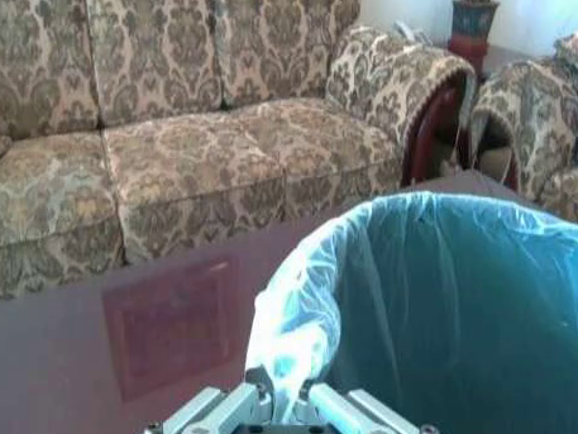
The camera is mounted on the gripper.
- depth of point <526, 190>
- 1.58 m
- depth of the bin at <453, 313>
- 0.33 m
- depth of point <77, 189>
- 1.23 m
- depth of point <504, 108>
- 1.58 m
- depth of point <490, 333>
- 0.32 m
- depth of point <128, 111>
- 1.67 m
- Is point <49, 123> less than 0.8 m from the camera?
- no
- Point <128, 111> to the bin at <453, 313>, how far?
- 1.61 m
